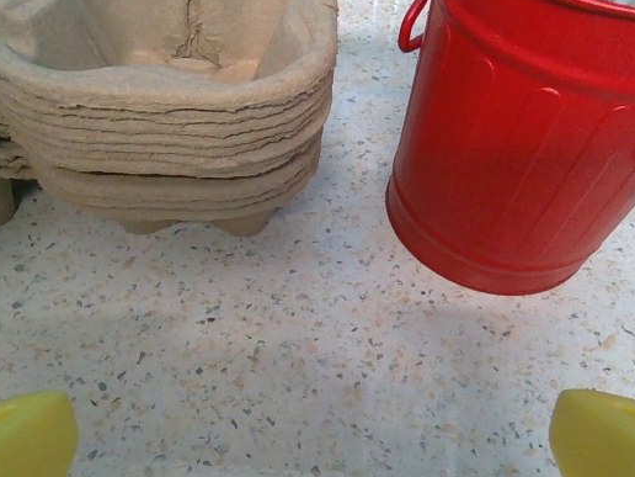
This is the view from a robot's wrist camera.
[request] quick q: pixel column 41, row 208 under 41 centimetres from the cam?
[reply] Yes.
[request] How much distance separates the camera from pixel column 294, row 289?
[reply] 19.1 centimetres.
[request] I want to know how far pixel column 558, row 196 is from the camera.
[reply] 14.9 centimetres.
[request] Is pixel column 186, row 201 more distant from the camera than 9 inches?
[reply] No.
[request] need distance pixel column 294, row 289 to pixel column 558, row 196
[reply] 9.9 centimetres.
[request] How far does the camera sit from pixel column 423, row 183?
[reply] 18.0 centimetres.
